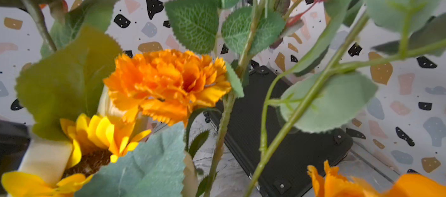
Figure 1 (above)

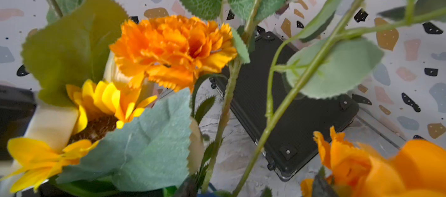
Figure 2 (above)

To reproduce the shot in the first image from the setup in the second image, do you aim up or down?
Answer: up
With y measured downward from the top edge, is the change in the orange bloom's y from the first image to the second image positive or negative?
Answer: negative
